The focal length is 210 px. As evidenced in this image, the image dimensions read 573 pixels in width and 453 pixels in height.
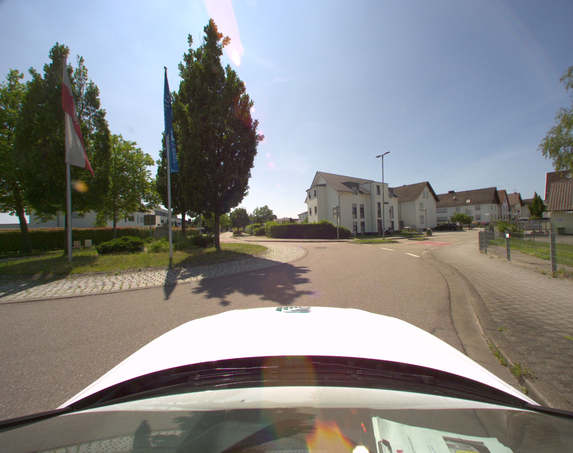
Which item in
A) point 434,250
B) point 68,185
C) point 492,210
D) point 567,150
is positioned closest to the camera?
point 68,185

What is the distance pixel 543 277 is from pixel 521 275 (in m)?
0.39

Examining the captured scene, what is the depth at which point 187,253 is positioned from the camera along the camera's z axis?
987cm

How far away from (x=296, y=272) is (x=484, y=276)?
5.13 m

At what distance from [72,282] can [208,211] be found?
18.7 feet

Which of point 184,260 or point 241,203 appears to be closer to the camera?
point 184,260

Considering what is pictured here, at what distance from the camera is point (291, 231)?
28856 millimetres

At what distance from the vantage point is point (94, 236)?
28870 millimetres

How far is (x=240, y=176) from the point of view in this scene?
1079cm

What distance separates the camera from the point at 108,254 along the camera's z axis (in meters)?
9.99

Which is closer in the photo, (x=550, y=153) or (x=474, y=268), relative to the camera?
(x=474, y=268)

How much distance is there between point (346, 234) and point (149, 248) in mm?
22276

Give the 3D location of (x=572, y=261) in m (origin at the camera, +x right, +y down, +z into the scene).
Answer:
(7.04, 0.88, 5.36)

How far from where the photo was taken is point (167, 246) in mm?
10647

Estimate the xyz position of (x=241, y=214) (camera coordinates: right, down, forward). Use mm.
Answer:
(-10244, -2222, 44578)

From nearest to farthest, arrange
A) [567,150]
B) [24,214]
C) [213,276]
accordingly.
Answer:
[213,276] → [567,150] → [24,214]

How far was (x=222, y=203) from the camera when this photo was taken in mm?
10121

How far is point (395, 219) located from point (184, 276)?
1619 inches

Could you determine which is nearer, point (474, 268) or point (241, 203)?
point (474, 268)

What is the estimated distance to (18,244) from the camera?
23576 mm

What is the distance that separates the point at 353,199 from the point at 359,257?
25450 millimetres

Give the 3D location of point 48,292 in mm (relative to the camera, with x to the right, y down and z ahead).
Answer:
(-5797, 1579, 5141)

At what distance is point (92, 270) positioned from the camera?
22.9 feet
